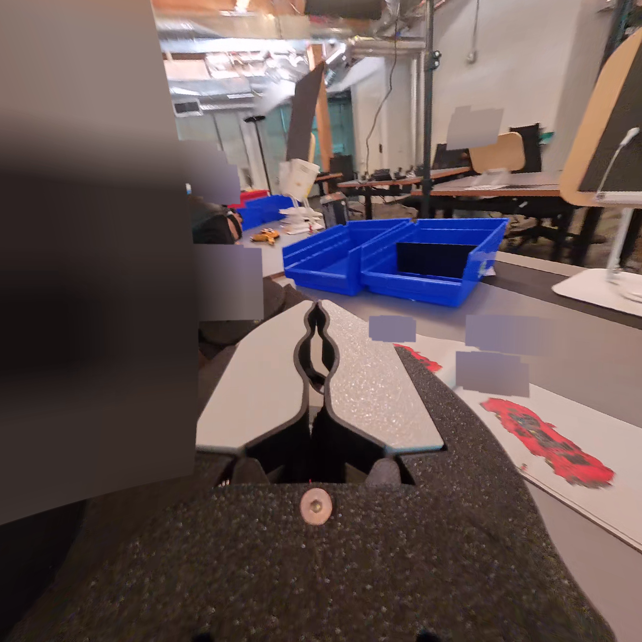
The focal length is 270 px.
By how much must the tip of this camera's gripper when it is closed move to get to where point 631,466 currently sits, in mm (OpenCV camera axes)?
(276, 137, 93)

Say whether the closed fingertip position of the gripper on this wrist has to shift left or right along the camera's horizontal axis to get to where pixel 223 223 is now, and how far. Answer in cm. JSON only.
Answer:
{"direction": "left", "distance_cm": 6.0}

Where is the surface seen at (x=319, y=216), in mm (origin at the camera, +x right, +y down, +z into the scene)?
(-6, -578, 1489)

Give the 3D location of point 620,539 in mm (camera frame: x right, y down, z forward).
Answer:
(220, 160, 198)

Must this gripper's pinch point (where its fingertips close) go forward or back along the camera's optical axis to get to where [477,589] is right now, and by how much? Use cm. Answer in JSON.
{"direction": "back", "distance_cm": 10.3}

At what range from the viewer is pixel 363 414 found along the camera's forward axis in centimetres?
7.2

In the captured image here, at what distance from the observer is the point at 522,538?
0.050 meters

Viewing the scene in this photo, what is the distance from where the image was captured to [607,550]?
0.636 feet

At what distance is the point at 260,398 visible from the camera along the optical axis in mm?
76

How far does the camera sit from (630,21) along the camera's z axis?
3504 mm

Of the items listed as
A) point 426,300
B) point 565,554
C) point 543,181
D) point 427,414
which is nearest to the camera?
point 427,414

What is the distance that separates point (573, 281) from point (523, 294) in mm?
105

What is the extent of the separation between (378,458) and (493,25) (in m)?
6.196

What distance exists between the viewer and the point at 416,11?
459.5 centimetres

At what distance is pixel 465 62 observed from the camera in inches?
168.68

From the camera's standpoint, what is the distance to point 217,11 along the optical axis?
357.9 cm

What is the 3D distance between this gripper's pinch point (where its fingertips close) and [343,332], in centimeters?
4.4

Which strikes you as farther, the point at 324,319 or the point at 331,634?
the point at 324,319

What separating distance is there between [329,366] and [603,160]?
0.618 m

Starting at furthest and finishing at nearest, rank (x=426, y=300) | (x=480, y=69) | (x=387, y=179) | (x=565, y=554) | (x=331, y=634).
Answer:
(x=480, y=69), (x=387, y=179), (x=426, y=300), (x=565, y=554), (x=331, y=634)

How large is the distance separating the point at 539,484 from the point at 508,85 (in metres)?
5.733

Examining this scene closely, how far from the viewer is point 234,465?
60 millimetres

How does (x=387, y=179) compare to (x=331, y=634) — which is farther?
(x=387, y=179)

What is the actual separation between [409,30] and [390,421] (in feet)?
23.509

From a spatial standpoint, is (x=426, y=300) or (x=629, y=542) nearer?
(x=629, y=542)

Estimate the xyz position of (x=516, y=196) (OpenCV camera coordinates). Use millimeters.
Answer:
(1213, -772, 1675)

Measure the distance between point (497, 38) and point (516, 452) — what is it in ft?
19.582
